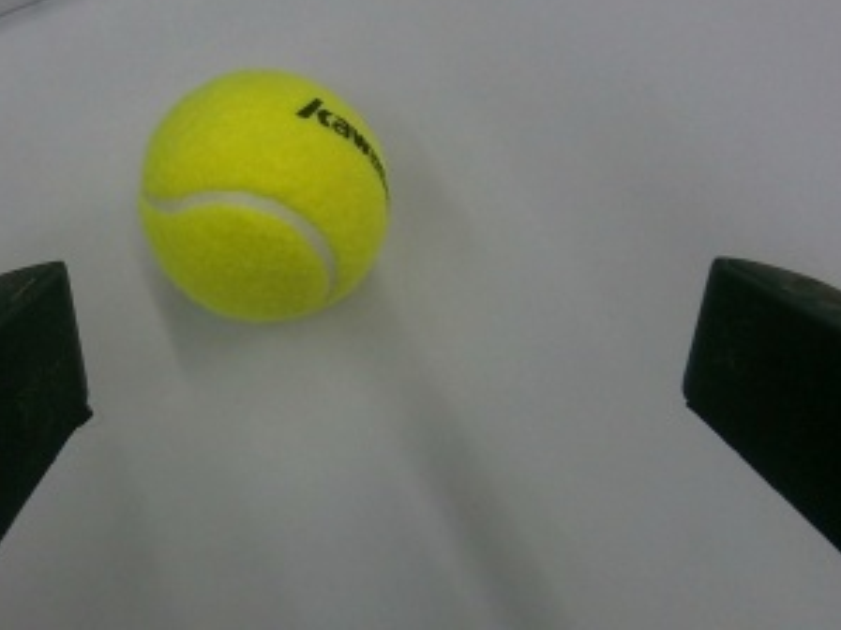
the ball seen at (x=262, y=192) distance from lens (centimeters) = 13
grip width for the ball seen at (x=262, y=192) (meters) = 0.06
